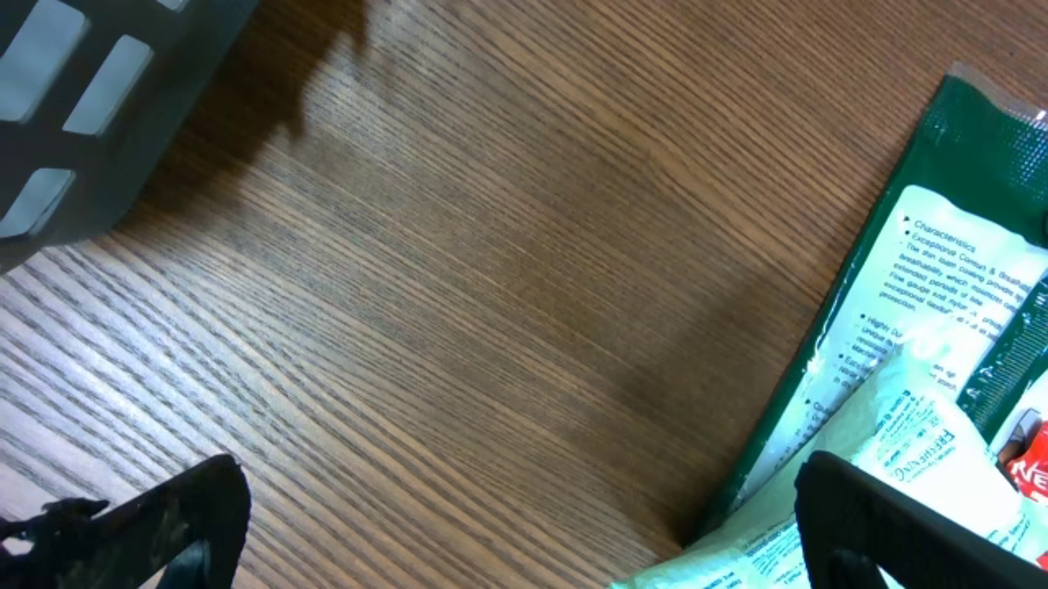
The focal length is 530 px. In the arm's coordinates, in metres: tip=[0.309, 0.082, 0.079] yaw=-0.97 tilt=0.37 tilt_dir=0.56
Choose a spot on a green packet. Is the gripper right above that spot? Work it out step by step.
Green packet: pixel (947, 256)
Where the gripper would land: (519, 369)
Error right in the image ≈ 0.141 m
Error up in the image ≈ 0.041 m
Image right, in the arm's axes = (cos(yaw), sin(yaw)) = (cos(-0.97), sin(-0.97)) = (0.565, -0.825)
Image up, in the arm's axes = (-sin(yaw), cos(yaw)) = (0.825, 0.565)
Move = error right · image right + error up · image up = 0.141 · (0.565, -0.825) + 0.041 · (0.825, 0.565) = (0.113, -0.093) m
New position = tip + move = (0.309, 0.082) + (0.113, -0.093) = (0.422, -0.011) m
Distance to move = √(0.113² + (-0.093)²) = 0.146 m
Lined up (within 0.02 m)? 0.146 ≥ 0.02, so no
